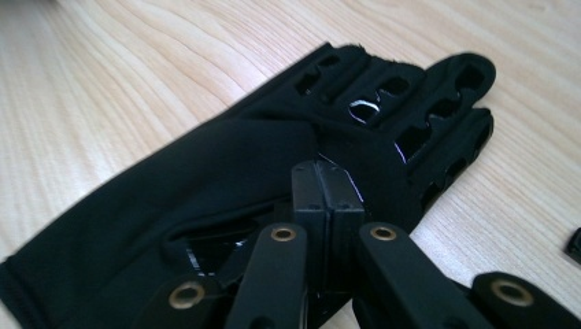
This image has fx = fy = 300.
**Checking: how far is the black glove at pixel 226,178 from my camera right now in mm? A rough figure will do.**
roughly 120 millimetres

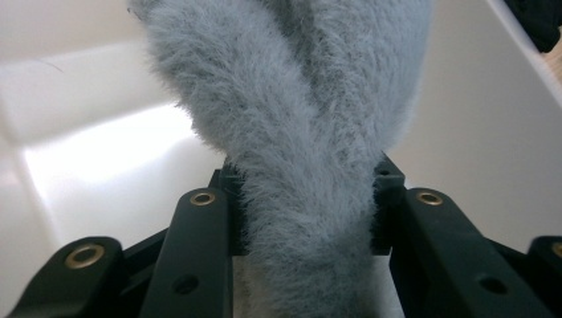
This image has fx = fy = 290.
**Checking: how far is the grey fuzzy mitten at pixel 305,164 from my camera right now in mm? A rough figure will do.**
roughly 80 millimetres

